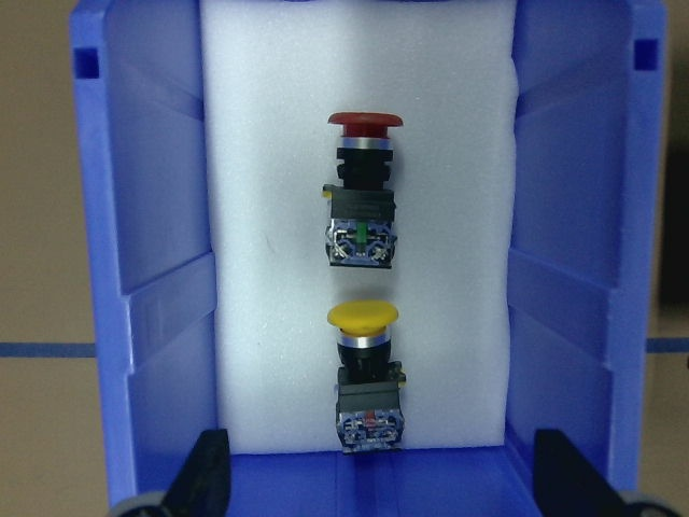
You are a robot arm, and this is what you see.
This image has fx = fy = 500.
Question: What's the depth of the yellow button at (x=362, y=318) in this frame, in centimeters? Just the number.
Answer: 26.0

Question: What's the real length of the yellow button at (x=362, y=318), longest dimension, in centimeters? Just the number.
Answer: 3.6

